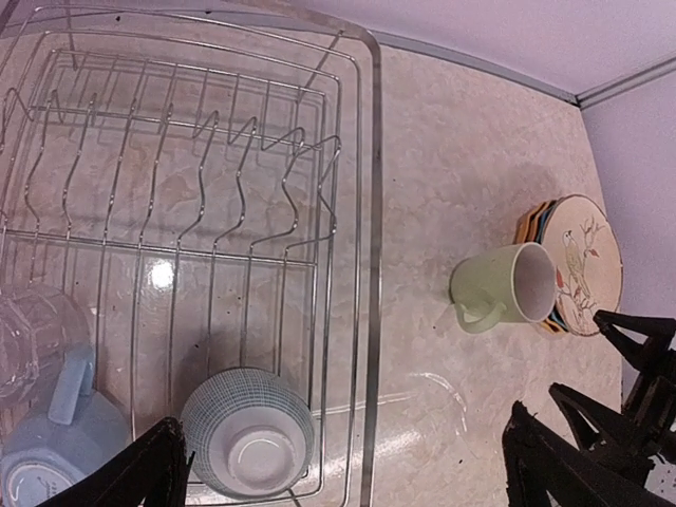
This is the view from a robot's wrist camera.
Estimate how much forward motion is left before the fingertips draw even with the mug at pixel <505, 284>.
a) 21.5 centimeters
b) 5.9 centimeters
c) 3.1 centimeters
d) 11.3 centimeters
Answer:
a) 21.5 centimeters
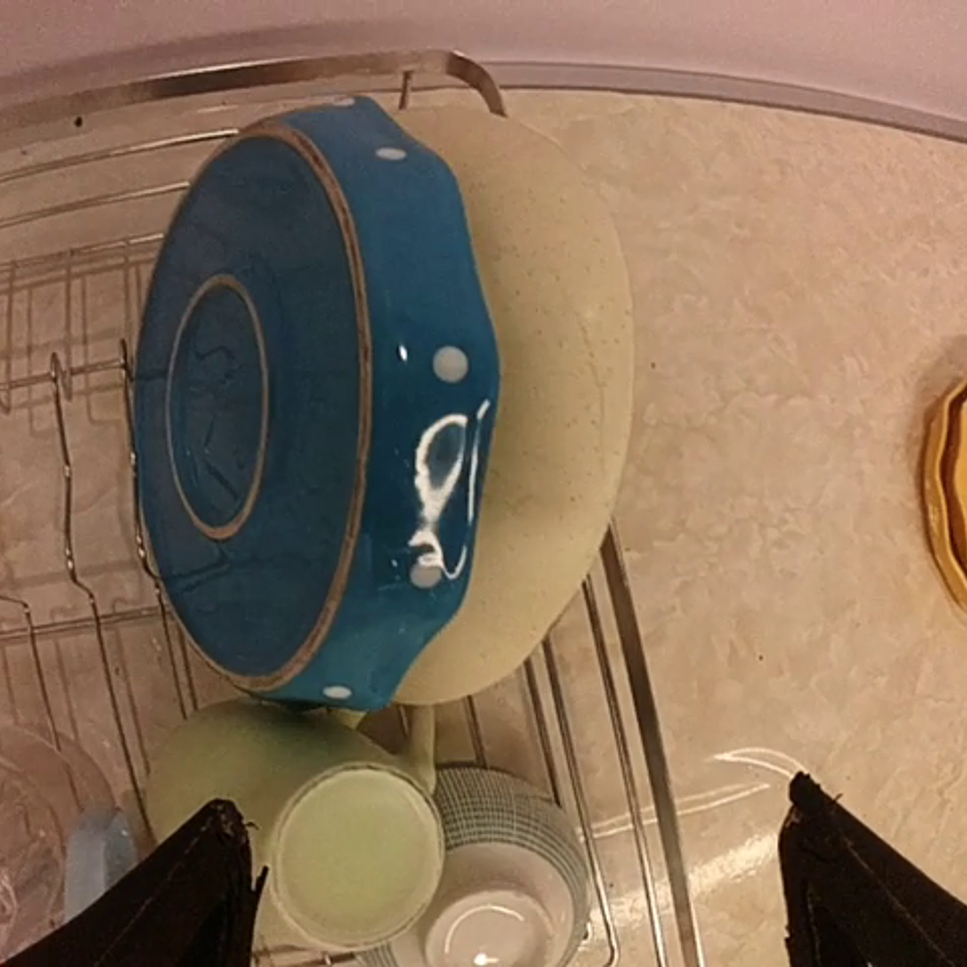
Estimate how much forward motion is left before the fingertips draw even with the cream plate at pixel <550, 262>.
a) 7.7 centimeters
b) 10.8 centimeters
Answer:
b) 10.8 centimeters
